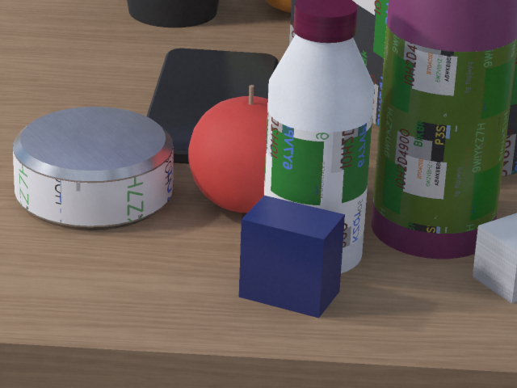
Before I pick it up, is the can seen at x=93, y=168 wider than 36 mm? Return a boolean.

True

Jaw opening for the block seen at x=291, y=255?

51 mm.

If you stretched a string from the can seen at x=93, y=168 straight to the bottle seen at x=322, y=120, how long would it be?

132 mm.

